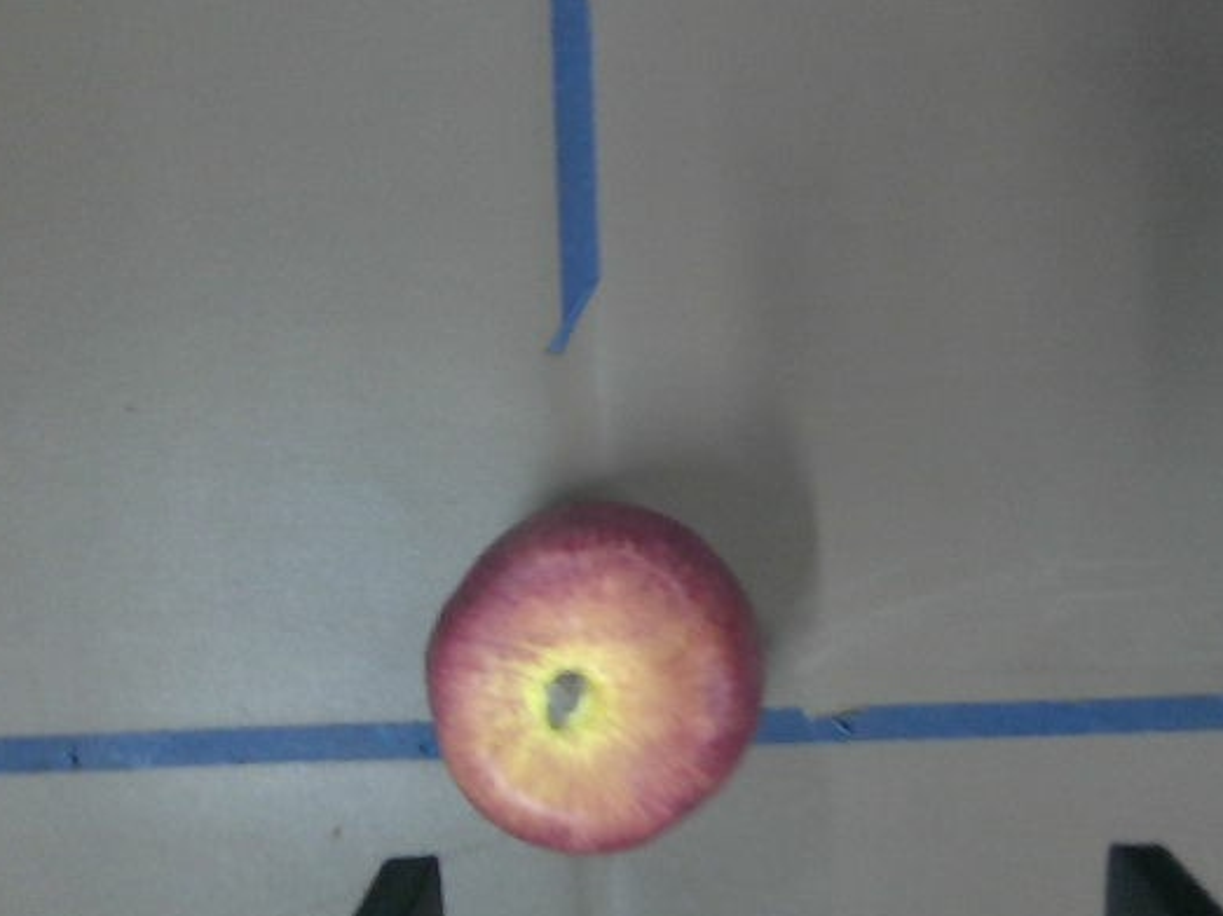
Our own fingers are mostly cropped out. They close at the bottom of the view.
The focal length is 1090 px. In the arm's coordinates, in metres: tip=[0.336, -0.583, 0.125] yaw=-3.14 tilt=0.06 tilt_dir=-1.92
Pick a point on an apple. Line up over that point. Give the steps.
Apple: at (596, 680)
Spot straight below the gripper: (736, 739)
Offset right in the image ≈ -0.029 m
Offset up in the image ≈ 0.014 m
Image right, in the arm's axes = (cos(yaw), sin(yaw)) = (cos(-3.14), sin(-3.14)) = (-1.000, -0.002)
Image up, in the arm's axes = (-sin(yaw), cos(yaw)) = (0.002, -1.000)
Move = offset right × image right + offset up × image up = -0.029 × (-1.000, -0.002) + 0.014 × (0.002, -1.000) = (0.029, -0.014) m
Target = tip + move = (0.336, -0.583) + (0.029, -0.014) = (0.365, -0.597) m
Distance to move = √(0.029² + (-0.014)²) = 0.032 m
Already lined up (within 0.02 m)? 0.032 ≥ 0.02, so no
